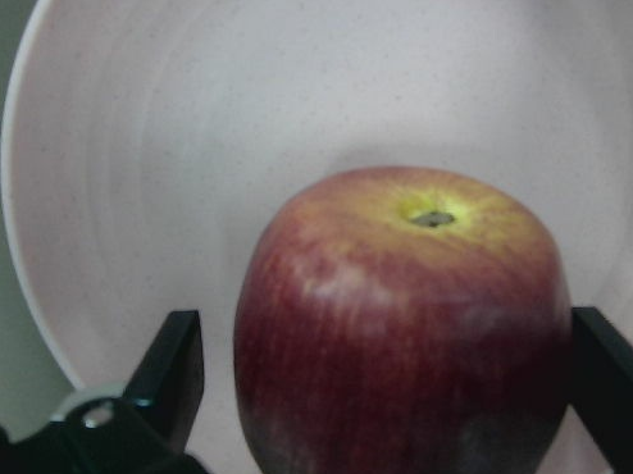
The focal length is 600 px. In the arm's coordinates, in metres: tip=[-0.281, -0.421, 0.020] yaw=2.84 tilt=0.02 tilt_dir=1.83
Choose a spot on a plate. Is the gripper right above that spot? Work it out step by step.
Plate: pixel (240, 39)
Going straight down, the gripper lands at: (380, 326)
Error right in the picture ≈ -0.037 m
Error up in the picture ≈ 0.075 m
Picture right, in the arm's axes = (cos(yaw), sin(yaw)) = (cos(2.84), sin(2.84)) = (-0.955, 0.297)
Picture up, in the arm's axes = (-sin(yaw), cos(yaw)) = (-0.297, -0.955)
Move = error right * picture right + error up * picture up = -0.037 * (-0.955, 0.297) + 0.075 * (-0.297, -0.955) = (0.013, -0.083) m
New position = tip + move = (-0.281, -0.421) + (0.013, -0.083) = (-0.268, -0.504) m
Length of the move = sqrt(0.013^2 + (-0.083)^2) = 0.084 m
Lined up (within 0.02 m)? 0.084 >= 0.02, so no
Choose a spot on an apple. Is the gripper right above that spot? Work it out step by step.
Apple: pixel (401, 337)
Going straight down, the gripper lands at: (380, 326)
Error right in the picture ≈ 0.000 m
Error up in the picture ≈ 0.024 m
Picture right, in the arm's axes = (cos(yaw), sin(yaw)) = (cos(2.84), sin(2.84)) = (-0.955, 0.297)
Picture up, in the arm's axes = (-sin(yaw), cos(yaw)) = (-0.297, -0.955)
Move = error right * picture right + error up * picture up = 0.000 * (-0.955, 0.297) + 0.024 * (-0.297, -0.955) = (-0.007, -0.023) m
New position = tip + move = (-0.281, -0.421) + (-0.007, -0.023) = (-0.288, -0.444) m
Length of the move = sqrt((-0.007)^2 + (-0.023)^2) = 0.024 m
Lined up (within 0.02 m)? 0.024 >= 0.02, so no
